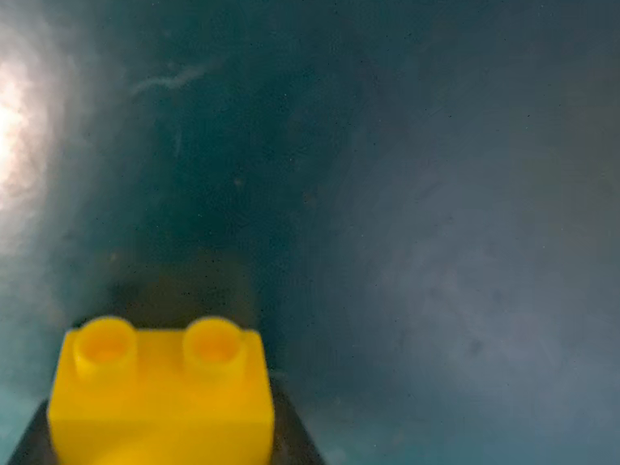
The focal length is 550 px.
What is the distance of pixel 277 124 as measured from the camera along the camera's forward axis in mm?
78

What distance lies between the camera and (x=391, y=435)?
0.115 meters

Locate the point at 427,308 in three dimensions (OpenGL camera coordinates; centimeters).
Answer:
(1.7, -1.0, -10.0)

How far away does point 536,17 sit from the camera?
0.078m

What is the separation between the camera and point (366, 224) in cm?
9.0

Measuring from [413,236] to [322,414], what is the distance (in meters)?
0.037

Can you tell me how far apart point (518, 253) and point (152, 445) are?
2.41 inches

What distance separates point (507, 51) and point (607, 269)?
3.9cm

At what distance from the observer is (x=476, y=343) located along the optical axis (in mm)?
106

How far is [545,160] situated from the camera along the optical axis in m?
0.090

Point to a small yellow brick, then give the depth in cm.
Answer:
(163, 445), 8.2 cm

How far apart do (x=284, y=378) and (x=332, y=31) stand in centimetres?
5.8

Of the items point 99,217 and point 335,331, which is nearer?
point 99,217

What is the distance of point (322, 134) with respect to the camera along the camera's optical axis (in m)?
0.080

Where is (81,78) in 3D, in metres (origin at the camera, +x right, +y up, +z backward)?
(-0.030, 0.019, -0.068)

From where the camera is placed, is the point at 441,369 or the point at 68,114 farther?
the point at 441,369

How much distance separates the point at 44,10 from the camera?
0.203 feet

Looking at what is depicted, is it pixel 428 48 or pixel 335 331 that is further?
pixel 335 331
